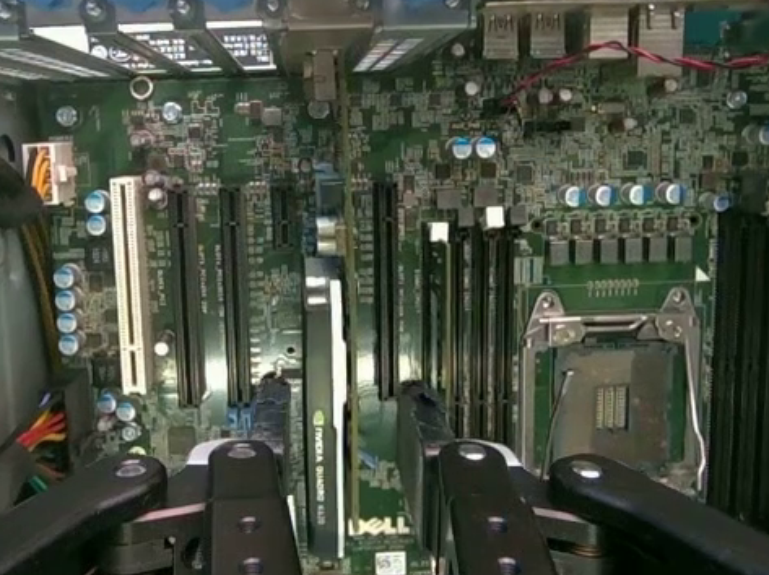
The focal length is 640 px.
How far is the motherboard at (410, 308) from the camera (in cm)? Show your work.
Real size ~ 27.3 cm
Edge pixels: (60, 339), (718, 281)
Size in pixels = sqrt((718 - 60)**2 + (339 - 281)**2) = 661 px
Depth = focal length * real size / size in pixels = 640 * 27.3 / 661 = 26.4 cm
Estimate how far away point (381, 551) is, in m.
0.276
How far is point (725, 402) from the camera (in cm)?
27.0
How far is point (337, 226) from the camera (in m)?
0.189
